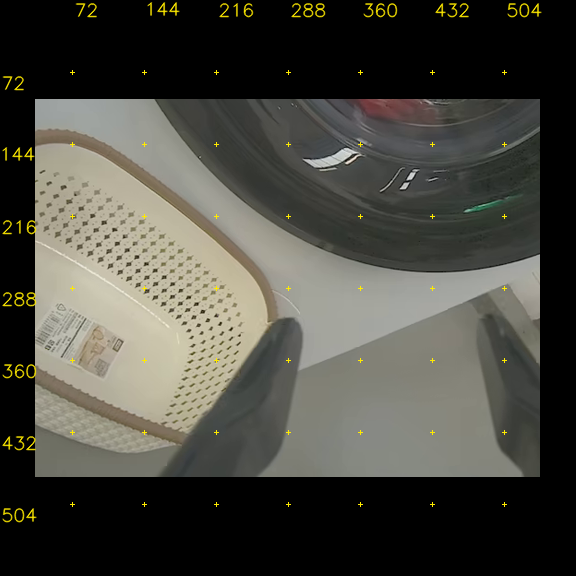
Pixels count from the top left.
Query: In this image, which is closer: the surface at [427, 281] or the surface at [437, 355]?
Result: Of the two, the surface at [427, 281] and the surface at [437, 355], the one nearest the camera is the surface at [427, 281].
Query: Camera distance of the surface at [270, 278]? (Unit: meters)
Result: The depth at the surface at [270, 278] is 0.574 m.
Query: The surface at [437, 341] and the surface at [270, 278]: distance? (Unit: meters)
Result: The distance from the surface at [437, 341] to the surface at [270, 278] is 0.747 m.
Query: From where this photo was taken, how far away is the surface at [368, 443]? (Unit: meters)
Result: The range from the camera to the surface at [368, 443] is 0.799 m.
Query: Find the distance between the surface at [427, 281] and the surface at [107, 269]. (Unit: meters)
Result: Taking depth into account, the surface at [427, 281] and the surface at [107, 269] are 0.378 m apart.
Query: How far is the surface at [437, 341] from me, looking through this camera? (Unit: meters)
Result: Judging by eye, the surface at [437, 341] is 1.171 m from the camera.
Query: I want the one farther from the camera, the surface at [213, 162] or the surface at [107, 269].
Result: Depth comparison of the surface at [213, 162] and the surface at [107, 269]: the farther is the surface at [107, 269].
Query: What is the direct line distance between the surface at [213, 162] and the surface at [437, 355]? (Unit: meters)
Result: The distance from the surface at [213, 162] to the surface at [437, 355] is 0.883 m.
